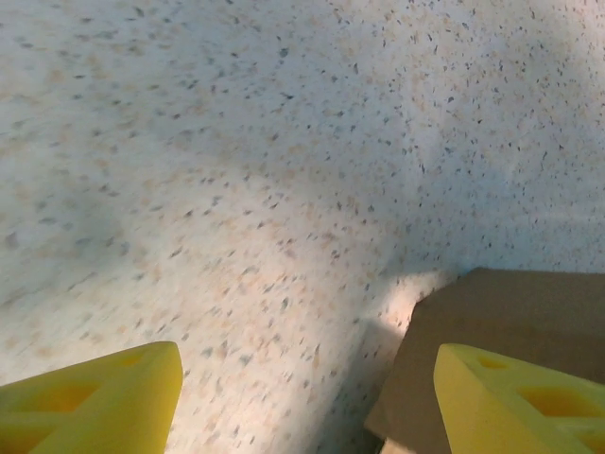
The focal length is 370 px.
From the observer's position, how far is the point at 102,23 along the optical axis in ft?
0.367

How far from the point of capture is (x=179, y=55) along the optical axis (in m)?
0.123

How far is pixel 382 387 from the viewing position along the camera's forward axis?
16.9cm

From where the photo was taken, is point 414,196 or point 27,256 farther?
point 414,196

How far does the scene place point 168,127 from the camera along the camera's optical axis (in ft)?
0.400

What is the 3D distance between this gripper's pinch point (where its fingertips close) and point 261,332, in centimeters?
5.0

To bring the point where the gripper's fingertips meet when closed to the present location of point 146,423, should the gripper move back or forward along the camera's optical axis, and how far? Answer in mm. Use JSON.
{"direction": "back", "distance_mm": 17}

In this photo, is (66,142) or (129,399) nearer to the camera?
(129,399)

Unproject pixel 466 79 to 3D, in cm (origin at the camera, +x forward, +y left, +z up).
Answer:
(18.9, -8.5, 7.6)

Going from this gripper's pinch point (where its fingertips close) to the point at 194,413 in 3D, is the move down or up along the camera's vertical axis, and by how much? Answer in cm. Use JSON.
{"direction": "down", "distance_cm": 3.2}

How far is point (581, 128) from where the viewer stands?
0.794 feet

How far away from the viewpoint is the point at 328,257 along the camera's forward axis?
0.501ft

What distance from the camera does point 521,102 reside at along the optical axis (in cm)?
21.1

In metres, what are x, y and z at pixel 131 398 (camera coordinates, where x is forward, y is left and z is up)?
(0.070, 0.033, -0.033)

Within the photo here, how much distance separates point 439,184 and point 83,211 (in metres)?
0.152

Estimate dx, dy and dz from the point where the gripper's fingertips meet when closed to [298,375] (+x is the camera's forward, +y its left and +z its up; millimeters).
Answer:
(55, 3, -26)

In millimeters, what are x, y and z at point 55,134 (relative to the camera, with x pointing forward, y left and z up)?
(107, 73, 27)

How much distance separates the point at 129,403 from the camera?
0.069 meters

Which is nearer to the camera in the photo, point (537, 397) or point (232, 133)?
point (537, 397)

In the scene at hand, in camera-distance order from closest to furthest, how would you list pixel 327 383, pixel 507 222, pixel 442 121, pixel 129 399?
pixel 129 399, pixel 327 383, pixel 442 121, pixel 507 222

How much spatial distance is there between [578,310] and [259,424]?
0.123 metres

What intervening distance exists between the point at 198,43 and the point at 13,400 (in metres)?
0.113

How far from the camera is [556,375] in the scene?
0.071 m

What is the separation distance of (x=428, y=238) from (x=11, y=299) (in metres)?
0.164

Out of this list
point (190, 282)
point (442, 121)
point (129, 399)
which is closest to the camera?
point (129, 399)

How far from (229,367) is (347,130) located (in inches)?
4.13

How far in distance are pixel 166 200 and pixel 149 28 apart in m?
0.056
